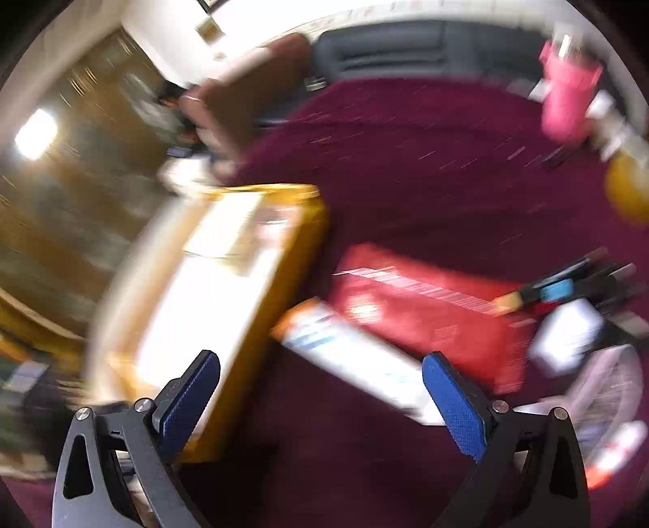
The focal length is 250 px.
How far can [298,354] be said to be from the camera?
21.4cm

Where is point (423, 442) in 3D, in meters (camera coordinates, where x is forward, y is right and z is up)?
(0.141, 0.075, -0.118)

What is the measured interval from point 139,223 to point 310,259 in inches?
118.58

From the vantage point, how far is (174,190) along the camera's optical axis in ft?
7.359

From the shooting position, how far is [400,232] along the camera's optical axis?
23.3 centimetres

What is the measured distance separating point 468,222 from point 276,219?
0.669 feet

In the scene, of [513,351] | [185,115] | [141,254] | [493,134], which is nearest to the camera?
[513,351]

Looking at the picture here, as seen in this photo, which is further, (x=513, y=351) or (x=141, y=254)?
(x=141, y=254)

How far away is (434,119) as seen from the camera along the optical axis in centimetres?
29.8

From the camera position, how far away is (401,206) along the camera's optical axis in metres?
0.247

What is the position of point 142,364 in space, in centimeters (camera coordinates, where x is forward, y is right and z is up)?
(29.1, -27.0, -12.8)

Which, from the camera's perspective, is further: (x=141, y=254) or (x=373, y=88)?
(x=141, y=254)

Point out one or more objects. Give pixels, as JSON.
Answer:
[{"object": "orange-and-white box", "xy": [353, 358]}]

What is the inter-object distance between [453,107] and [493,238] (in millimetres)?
282

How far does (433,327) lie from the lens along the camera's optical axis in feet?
0.526

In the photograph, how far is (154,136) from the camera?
2068mm

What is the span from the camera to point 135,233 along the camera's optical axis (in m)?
2.292

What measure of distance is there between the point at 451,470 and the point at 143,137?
131.05 inches
